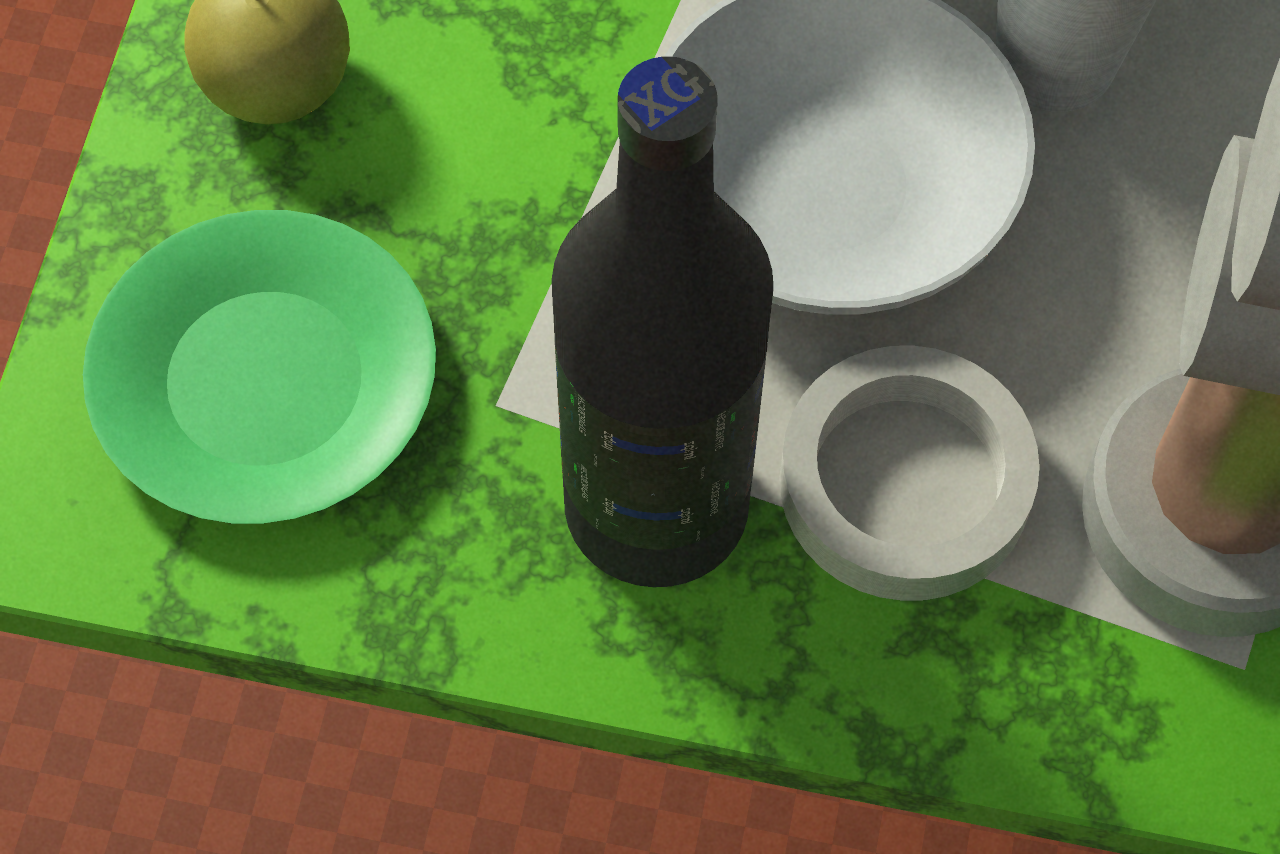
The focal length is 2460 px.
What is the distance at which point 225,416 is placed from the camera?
3.345 ft

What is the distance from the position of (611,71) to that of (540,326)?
13.2cm

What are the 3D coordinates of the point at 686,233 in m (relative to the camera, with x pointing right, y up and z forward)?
(0.015, 0.061, 0.781)

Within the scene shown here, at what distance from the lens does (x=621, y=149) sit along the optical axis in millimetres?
755

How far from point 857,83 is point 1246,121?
173 millimetres

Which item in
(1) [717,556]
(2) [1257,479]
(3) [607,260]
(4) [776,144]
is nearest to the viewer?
(3) [607,260]

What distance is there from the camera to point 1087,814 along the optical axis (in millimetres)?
953

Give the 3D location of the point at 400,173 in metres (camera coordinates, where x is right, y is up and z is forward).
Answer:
(-0.105, 0.111, 1.075)

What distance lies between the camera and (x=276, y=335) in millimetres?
1036

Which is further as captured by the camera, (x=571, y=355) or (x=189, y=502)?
(x=189, y=502)

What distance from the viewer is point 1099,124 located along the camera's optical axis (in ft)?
3.57

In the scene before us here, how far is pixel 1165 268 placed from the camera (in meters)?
1.06

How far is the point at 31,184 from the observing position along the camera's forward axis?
2.08m

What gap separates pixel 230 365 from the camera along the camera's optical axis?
1030 millimetres

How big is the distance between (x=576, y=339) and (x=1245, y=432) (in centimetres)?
24.4

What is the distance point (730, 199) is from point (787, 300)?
8.3cm

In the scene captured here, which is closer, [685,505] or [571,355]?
[571,355]
